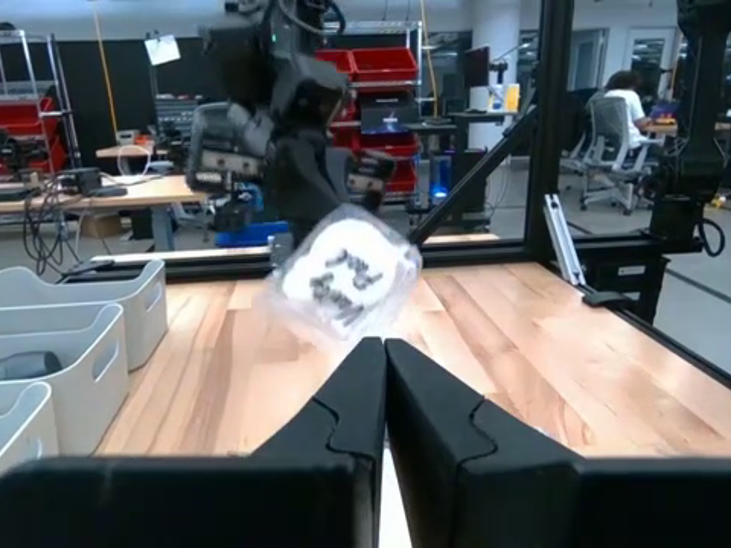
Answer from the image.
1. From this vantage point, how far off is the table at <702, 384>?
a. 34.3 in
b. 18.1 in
b
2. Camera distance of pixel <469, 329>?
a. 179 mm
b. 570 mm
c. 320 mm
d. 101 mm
b
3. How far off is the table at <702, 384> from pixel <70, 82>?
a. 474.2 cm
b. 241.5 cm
a
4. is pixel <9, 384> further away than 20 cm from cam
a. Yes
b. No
a
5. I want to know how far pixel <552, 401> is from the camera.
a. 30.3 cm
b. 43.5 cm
b
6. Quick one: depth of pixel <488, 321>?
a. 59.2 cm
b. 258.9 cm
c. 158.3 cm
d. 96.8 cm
a
